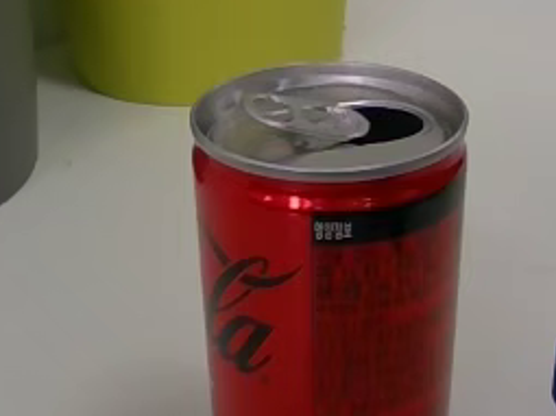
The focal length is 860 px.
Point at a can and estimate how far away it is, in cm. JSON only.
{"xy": [330, 238], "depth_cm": 14.5}
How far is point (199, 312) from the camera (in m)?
0.282
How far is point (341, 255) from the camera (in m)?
0.146
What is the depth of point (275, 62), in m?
0.440
